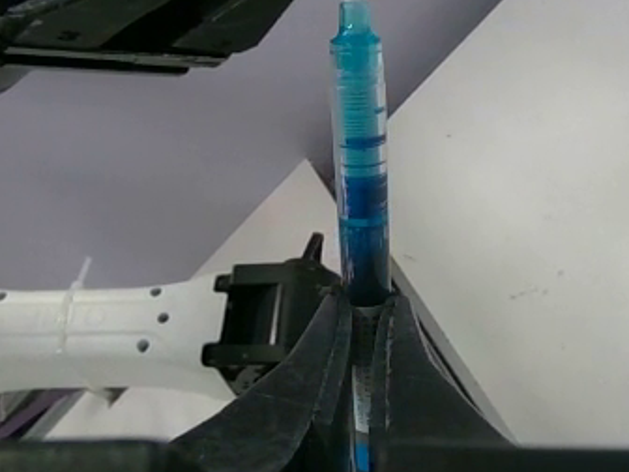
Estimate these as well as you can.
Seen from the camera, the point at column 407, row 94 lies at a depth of 0.72 m.
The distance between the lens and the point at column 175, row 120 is 0.67 m.
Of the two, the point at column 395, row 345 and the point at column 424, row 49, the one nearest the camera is the point at column 395, row 345.
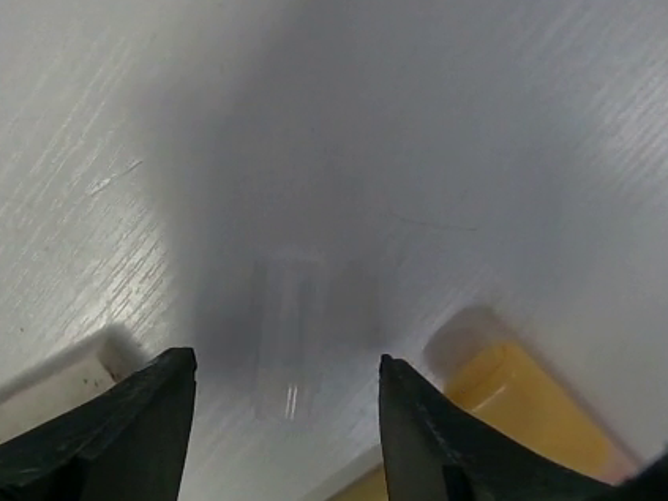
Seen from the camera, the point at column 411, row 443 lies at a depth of 0.10 m.
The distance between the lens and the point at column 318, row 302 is 0.15 m.
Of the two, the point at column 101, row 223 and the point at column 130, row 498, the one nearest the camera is the point at column 130, row 498.
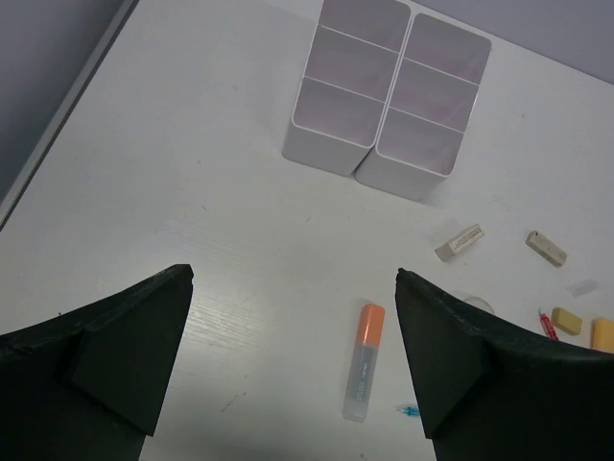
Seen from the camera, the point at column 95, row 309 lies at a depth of 0.10 m.
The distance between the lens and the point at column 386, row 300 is 0.43 m.
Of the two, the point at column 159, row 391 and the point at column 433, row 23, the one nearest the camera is the point at column 159, row 391.
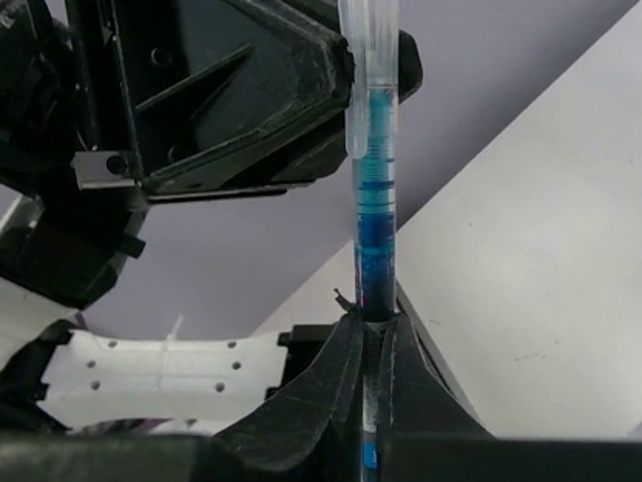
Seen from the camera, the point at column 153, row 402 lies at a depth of 0.46 m.
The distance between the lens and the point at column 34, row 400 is 0.47 m.
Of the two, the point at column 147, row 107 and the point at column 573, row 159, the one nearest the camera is the point at column 147, row 107.
